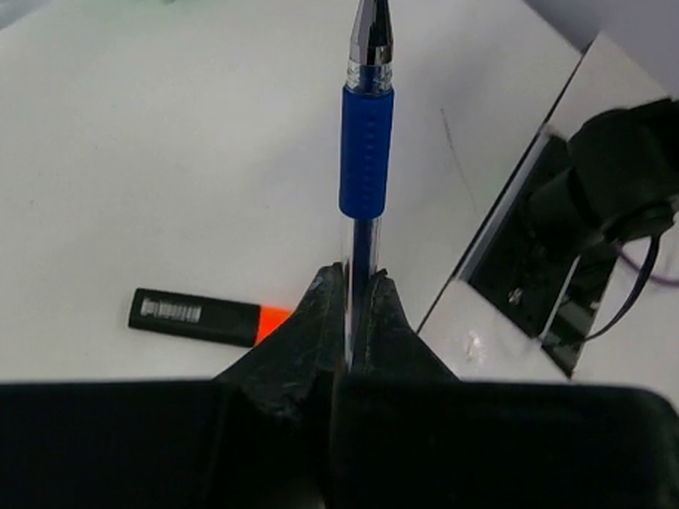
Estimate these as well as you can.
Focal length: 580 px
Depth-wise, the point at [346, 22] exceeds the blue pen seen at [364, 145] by 379 millimetres.
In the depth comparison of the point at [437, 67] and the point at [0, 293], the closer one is the point at [0, 293].
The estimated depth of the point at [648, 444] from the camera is 31 millimetres.
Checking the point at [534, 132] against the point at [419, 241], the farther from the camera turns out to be the point at [534, 132].
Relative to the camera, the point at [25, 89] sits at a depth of 370 millimetres.
